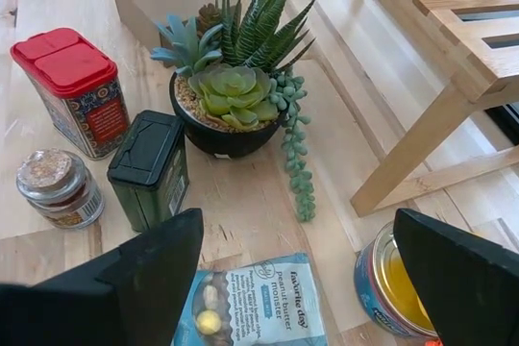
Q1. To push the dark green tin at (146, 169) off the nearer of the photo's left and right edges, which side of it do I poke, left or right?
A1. Right.

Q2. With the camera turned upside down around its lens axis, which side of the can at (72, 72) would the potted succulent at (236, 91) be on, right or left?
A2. Left.

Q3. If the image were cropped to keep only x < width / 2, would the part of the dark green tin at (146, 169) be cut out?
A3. No.

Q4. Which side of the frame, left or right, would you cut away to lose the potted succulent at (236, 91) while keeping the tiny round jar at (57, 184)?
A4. Right.

